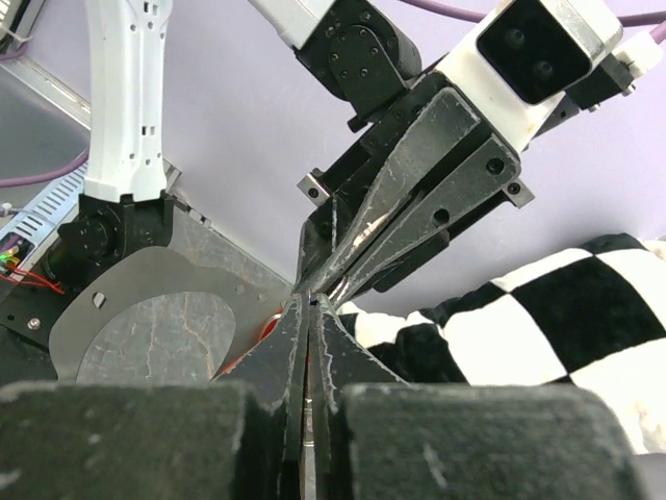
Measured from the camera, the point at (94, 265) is 439 mm away.
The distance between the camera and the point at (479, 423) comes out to 32 mm.
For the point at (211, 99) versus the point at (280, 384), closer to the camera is the point at (280, 384).
